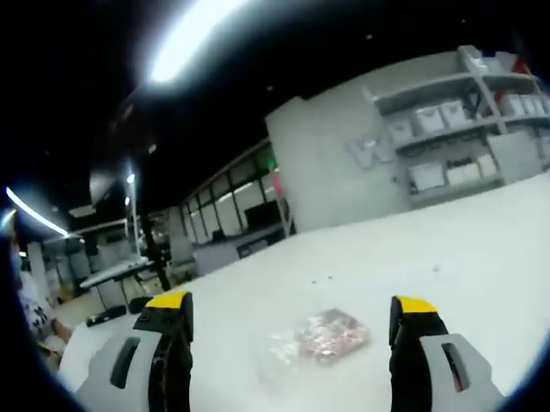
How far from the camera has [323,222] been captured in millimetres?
2675

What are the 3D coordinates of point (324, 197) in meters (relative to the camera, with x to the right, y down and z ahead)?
(0.551, -0.233, 2.619)

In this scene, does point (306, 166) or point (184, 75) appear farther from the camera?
point (306, 166)

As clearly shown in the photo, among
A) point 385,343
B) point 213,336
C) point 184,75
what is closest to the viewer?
point 385,343

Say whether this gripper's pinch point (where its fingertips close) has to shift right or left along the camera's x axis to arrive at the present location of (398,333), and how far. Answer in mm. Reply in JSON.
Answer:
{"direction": "right", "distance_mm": 49}

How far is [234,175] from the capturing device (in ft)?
13.936

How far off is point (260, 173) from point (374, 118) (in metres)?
2.560

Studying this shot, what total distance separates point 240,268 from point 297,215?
2.234 m

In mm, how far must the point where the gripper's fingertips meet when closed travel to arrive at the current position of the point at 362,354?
110

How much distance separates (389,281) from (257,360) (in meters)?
0.237

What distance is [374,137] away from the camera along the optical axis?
220.0cm

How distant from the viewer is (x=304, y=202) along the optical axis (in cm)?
276.7

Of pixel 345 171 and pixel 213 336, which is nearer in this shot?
pixel 213 336

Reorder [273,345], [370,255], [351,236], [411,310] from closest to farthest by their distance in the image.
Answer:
[411,310], [273,345], [370,255], [351,236]

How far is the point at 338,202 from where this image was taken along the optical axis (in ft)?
8.567

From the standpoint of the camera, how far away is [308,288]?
340 millimetres

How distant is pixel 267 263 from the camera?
624 millimetres

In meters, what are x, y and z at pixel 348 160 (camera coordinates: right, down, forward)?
(0.894, -0.779, 2.454)

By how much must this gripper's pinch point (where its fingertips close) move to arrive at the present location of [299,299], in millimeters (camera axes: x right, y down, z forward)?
(12, 101, 176)

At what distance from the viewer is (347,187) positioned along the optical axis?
2.518 metres

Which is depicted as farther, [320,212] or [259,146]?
[259,146]

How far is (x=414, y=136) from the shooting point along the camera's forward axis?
1400mm

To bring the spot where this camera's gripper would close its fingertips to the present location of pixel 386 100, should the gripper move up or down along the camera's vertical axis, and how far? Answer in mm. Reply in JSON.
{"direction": "up", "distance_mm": 1337}

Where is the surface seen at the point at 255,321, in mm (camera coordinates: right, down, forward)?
(-51, 177, 258)

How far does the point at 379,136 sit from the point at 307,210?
1.565 m

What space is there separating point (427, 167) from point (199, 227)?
554.9cm

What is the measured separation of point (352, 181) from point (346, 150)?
0.464 m
